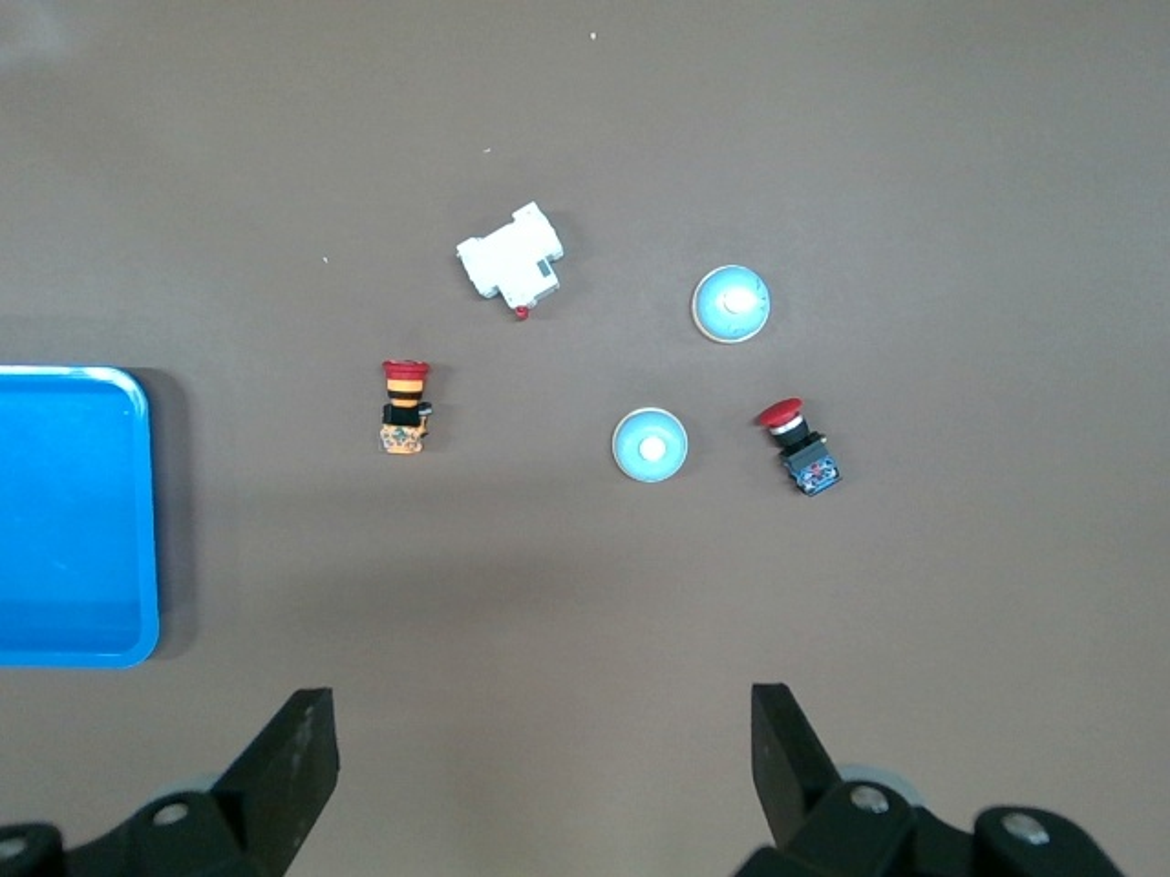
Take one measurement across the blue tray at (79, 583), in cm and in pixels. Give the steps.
Physical size ≈ 26.0 cm
Edges: (79, 368), (79, 665)
Size in pixels = 665 - 368 = 297 px
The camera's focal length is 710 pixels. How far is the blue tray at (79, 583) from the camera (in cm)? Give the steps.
Depth = focal length · physical size / size in pixels = 710 · 26.0 / 297 = 62.2 cm
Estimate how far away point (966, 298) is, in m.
0.595
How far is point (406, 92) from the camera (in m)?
0.590
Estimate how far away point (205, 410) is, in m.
0.620
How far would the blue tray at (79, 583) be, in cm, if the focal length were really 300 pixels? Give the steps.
Depth = focal length · physical size / size in pixels = 300 · 26.0 / 297 = 26.3 cm
